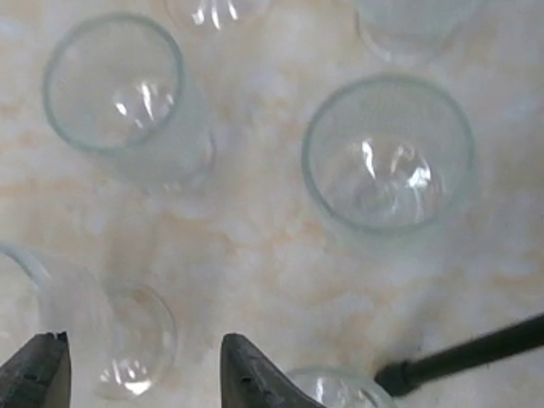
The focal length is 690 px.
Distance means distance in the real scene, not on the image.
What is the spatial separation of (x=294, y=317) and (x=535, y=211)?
14.0 centimetres

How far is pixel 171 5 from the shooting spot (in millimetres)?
439

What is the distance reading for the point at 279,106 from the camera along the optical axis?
1.373ft

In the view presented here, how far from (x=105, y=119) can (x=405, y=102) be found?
14.7cm

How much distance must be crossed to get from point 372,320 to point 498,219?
8.7 cm

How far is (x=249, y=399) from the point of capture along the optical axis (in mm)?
104

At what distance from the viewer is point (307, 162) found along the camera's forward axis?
29.1 cm

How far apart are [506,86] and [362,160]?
110 millimetres

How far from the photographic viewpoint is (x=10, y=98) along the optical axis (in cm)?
43.5

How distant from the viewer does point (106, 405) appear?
387 mm

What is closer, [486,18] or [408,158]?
[408,158]

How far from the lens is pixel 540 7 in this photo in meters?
0.419

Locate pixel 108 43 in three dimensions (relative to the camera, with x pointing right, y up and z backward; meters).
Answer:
(-0.078, 0.076, -0.321)

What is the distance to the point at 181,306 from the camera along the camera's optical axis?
0.397m

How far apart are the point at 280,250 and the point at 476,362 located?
12.6 cm

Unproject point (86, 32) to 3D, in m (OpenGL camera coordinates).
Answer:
(-0.087, 0.080, -0.314)

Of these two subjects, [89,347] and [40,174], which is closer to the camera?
[89,347]

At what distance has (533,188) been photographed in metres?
0.396

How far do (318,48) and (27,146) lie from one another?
0.628 ft

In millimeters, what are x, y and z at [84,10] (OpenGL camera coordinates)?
(-124, 127, -445)
